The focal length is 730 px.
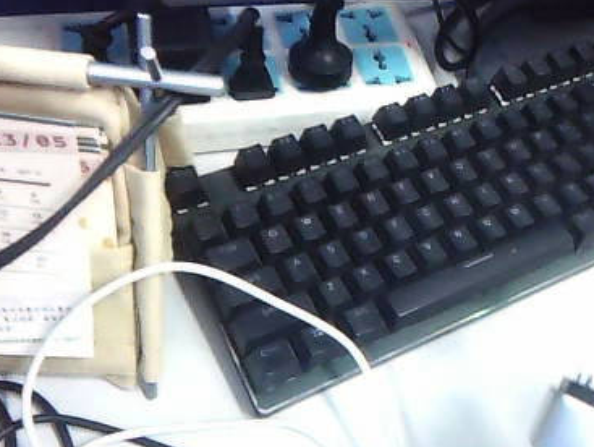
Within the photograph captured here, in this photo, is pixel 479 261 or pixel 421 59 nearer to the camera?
pixel 479 261

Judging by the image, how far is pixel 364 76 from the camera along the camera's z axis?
0.46 meters

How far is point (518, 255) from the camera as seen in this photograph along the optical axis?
1.245ft

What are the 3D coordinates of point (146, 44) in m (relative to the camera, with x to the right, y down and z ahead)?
(-0.053, -0.064, 0.275)

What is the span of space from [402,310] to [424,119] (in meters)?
0.12

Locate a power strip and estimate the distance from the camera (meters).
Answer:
(233,130), 0.432 meters

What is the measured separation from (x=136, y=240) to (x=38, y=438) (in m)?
0.11

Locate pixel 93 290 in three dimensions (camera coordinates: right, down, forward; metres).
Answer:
(-0.086, 0.029, 0.328)

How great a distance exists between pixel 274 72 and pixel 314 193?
0.328 feet

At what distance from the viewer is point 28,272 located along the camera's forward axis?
12.69 inches

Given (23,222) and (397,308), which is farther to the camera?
(397,308)

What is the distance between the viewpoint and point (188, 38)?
412 mm

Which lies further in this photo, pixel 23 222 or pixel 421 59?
pixel 421 59

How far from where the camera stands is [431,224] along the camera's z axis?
15.11 inches

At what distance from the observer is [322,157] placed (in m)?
0.41

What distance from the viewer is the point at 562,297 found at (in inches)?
16.05

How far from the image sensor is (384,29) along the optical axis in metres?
0.48

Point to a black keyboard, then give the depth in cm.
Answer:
[509, 191], 39.8 cm

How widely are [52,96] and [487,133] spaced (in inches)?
9.35
